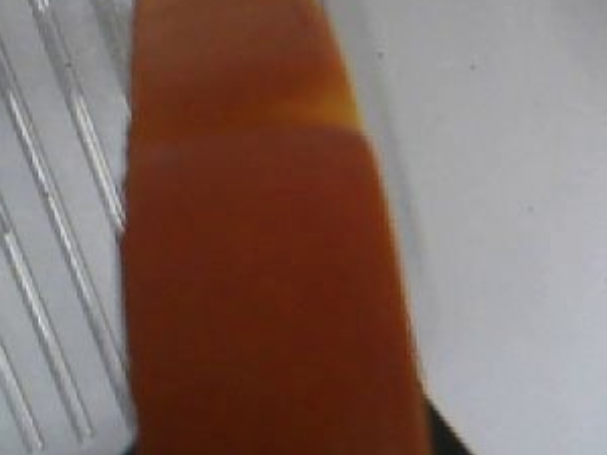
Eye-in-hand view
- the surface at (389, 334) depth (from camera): 6.7cm.
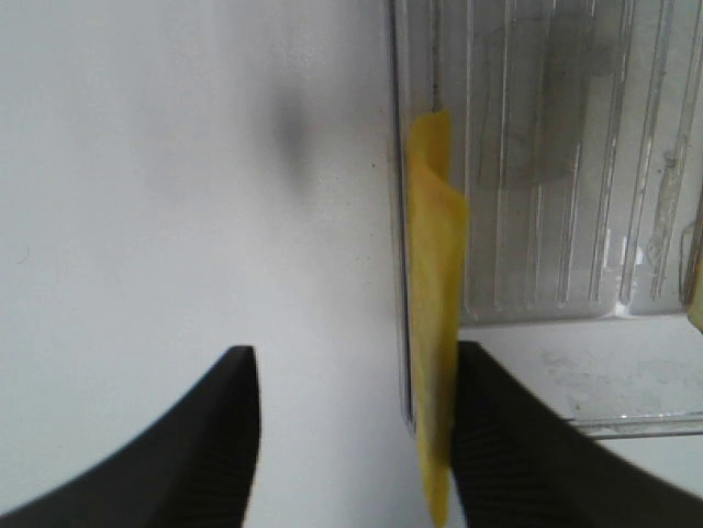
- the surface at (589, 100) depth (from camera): 17.1cm.
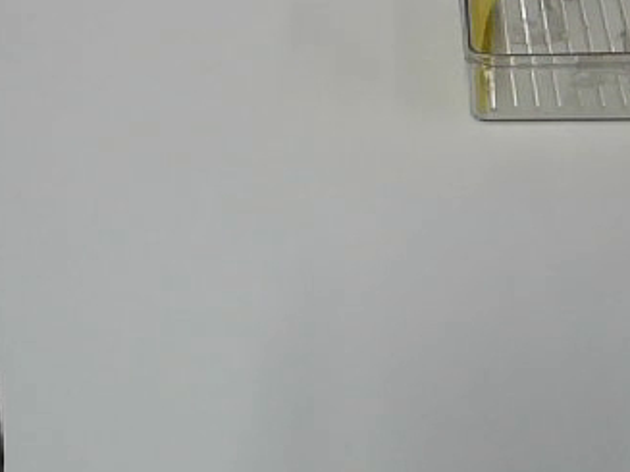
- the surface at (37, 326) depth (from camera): 41.3cm.
